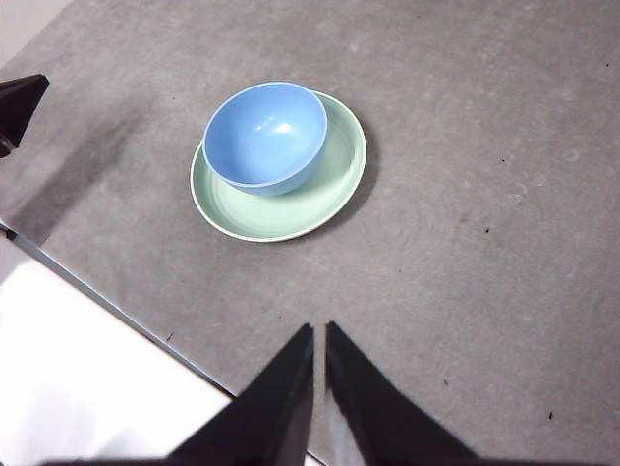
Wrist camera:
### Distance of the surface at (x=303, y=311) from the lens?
431 mm

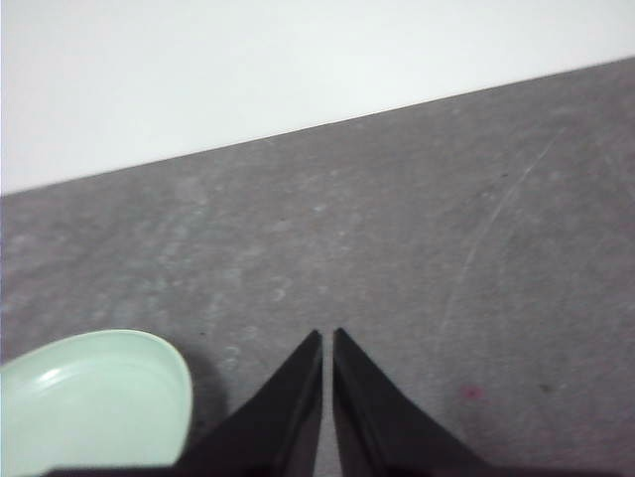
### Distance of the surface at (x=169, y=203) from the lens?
579 mm

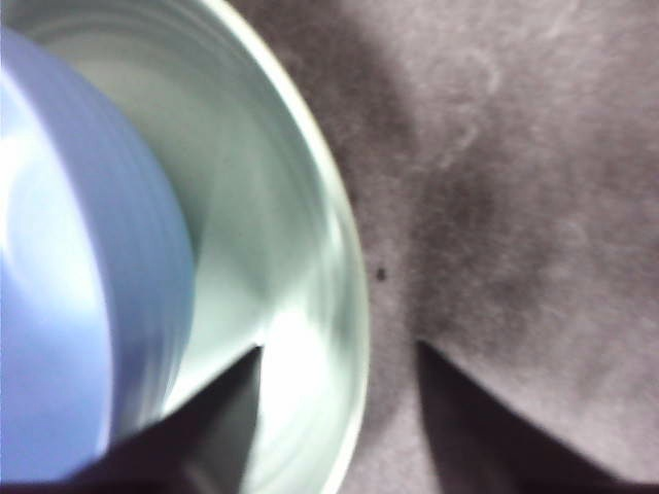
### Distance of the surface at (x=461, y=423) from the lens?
86 mm

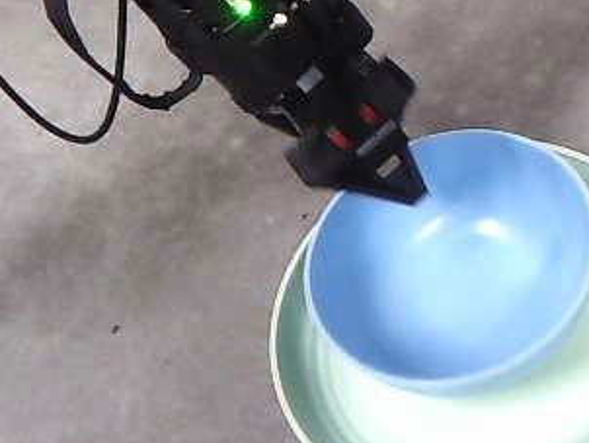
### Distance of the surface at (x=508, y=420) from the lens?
393 mm

